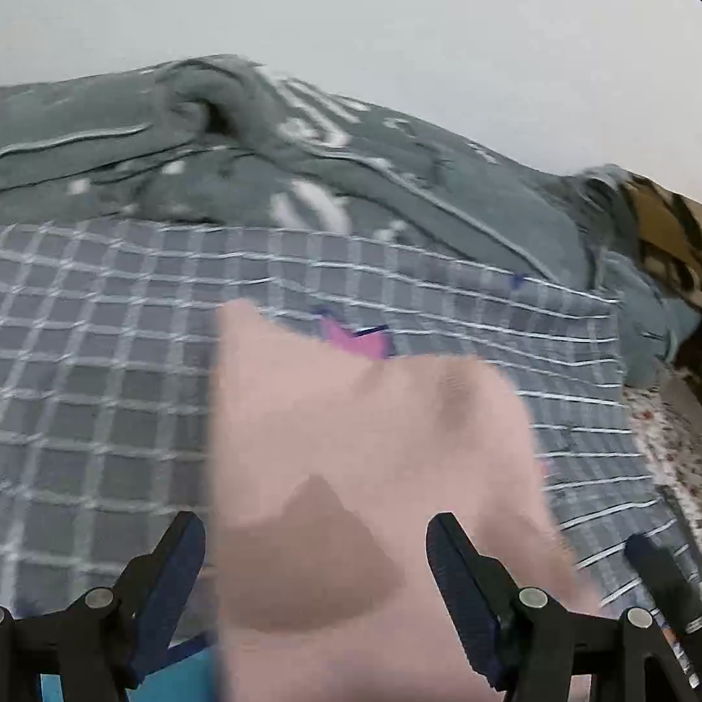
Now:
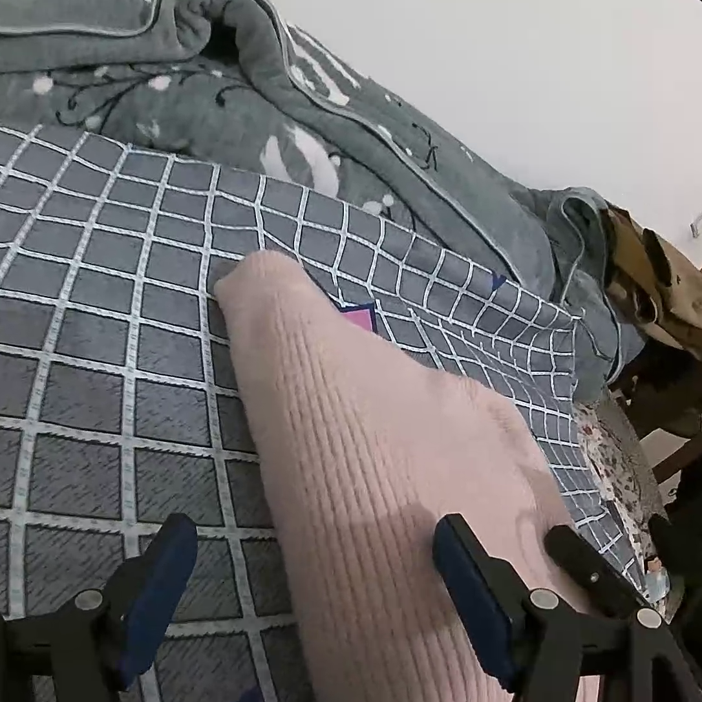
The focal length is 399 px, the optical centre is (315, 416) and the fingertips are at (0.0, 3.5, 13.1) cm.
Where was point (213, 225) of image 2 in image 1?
[239, 282]
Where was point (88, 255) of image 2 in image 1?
[141, 324]
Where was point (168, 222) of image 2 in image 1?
[201, 286]
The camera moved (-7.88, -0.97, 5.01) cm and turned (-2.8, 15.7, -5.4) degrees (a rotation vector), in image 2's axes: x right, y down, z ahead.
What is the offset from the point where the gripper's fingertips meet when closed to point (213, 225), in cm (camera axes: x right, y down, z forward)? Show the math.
In image 1: (239, 282)
Lens distortion: large, but it has little effect on this depth
With the camera's turn undone = (239, 282) rotated by (2.8, -15.7, 5.4) degrees = (130, 233)
Disparity in x = 130 - 213 = -83 px
Pixels from centre = 130 - 315 = -185 px
Depth = (focal length * move right - pixels from centre * move ahead) / disparity = (399 * (-7.88) - (-185) * 5.01) / (-83) = (-3144.12 - (-926.85)) / (-83) = -2217.27 / (-83) = 26.7 cm
Right of the camera ~ -7.6 cm
Down from the camera ~ -14.3 cm
From the fingertips = (right, down, depth) - fingertips = (-7.6, -14.3, 26.7) - (0.0, 3.5, 13.1) = (-7.6, -17.8, 13.6) cm
Would closing now pinch that exact spot? no
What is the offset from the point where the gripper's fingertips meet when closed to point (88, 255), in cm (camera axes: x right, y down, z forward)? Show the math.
In image 1: (141, 324)
Lens distortion: too large to triangulate
Depth by eye ~ 19.8 cm
Right of the camera ~ -13.7 cm
Down from the camera ~ -9.7 cm
From the fingertips = (right, down, depth) - fingertips = (-13.7, -9.7, 19.8) - (0.0, 3.5, 13.1) = (-13.7, -13.2, 6.7) cm
Would closing now pinch that exact spot? no
